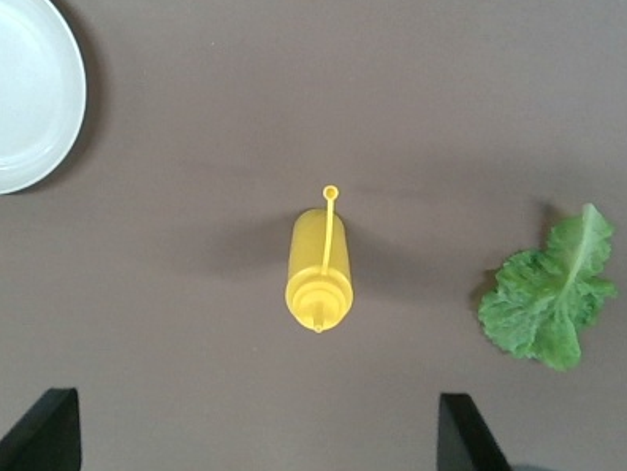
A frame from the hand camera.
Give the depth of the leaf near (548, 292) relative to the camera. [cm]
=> Approximately 56.9 cm.
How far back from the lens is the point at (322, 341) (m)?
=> Approximately 0.610 m.
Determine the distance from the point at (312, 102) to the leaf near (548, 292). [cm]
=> Approximately 27.6 cm.
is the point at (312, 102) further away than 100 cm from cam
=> No.
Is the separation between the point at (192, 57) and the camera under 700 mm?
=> Yes.
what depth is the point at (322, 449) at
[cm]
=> Approximately 65.4 cm.
